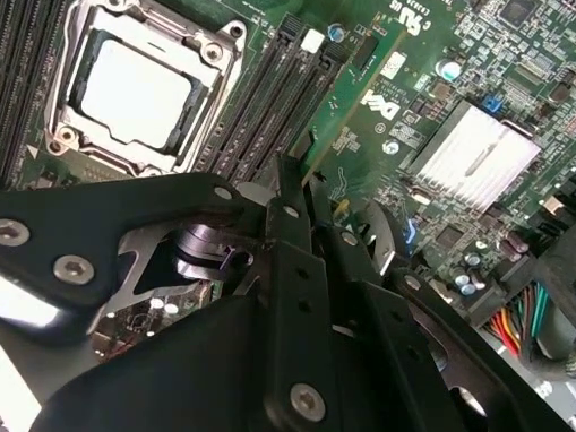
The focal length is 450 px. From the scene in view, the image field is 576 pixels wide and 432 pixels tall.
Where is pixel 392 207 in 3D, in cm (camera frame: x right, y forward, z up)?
(5.6, 24.7, 0.5)

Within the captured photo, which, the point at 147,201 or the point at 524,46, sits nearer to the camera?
the point at 147,201

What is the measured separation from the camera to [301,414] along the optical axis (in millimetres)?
63

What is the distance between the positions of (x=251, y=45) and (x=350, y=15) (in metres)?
0.045

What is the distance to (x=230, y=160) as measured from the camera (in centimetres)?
22.6

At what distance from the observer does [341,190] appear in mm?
240

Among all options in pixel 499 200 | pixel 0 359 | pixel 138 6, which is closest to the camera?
pixel 0 359

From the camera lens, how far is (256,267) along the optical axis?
0.108m

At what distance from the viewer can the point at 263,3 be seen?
0.628 feet

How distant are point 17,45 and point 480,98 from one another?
0.216m

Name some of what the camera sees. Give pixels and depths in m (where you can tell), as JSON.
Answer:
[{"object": "ram", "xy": [359, 95]}, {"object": "socket", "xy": [139, 79], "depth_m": 0.199}]

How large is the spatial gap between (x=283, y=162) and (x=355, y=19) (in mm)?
83

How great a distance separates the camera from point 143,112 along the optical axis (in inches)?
8.15

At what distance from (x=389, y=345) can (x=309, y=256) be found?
0.091 ft

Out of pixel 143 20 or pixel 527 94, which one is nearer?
pixel 143 20

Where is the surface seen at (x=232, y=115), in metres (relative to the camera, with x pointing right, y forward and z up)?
(-0.027, 0.214, 0.048)

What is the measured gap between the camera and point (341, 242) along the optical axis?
12.9cm

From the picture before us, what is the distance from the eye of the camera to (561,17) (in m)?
0.199
